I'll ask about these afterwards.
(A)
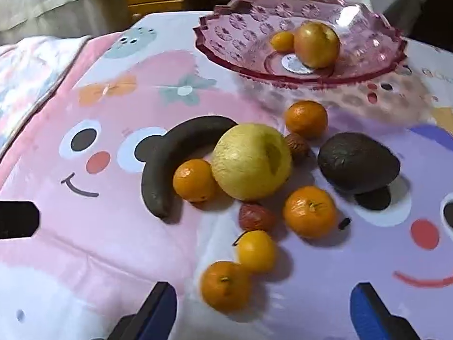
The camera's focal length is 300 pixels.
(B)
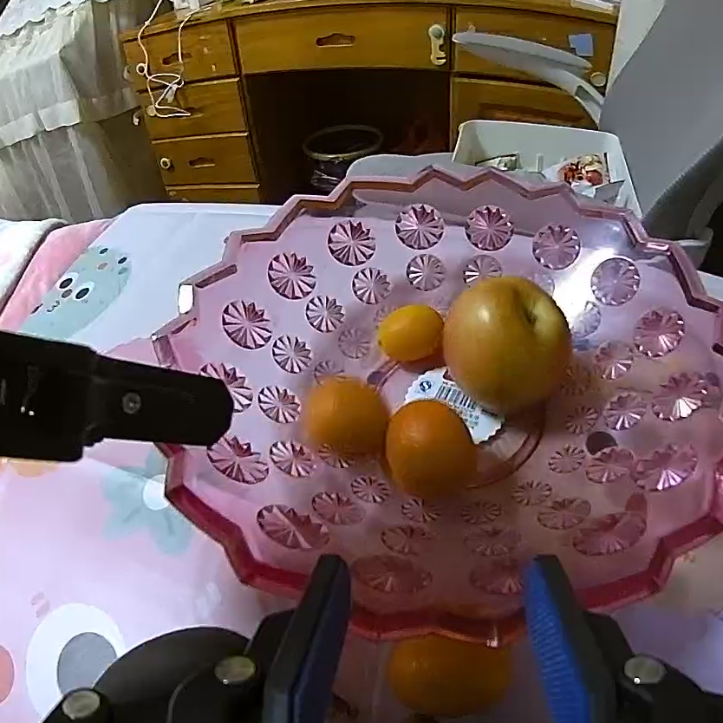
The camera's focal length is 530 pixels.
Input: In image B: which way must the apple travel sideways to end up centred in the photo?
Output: left
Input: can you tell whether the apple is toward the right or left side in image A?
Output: right
